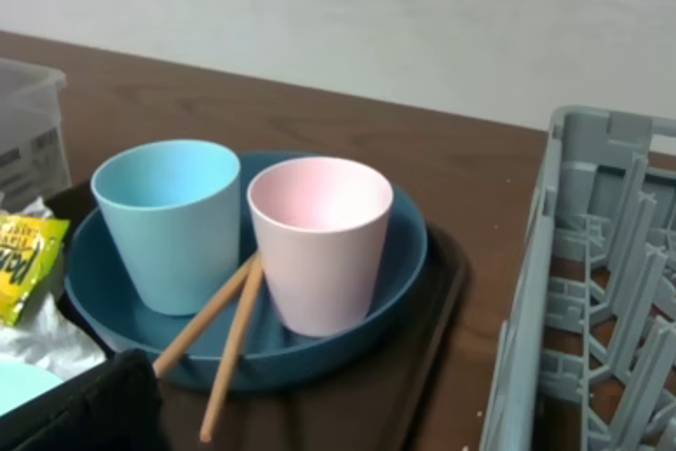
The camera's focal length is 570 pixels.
(1) If someone looked at this image through the back of the sheet, on which side of the pink cup at (x=321, y=199) would they see the light-blue cup at (x=166, y=187), right or left?
Solution: right
(2) If the pink cup at (x=321, y=199) stays put and the light-blue cup at (x=166, y=187) is nudged sideways toward it, is the light-blue cup at (x=166, y=187) nudged right or left?
Solution: right
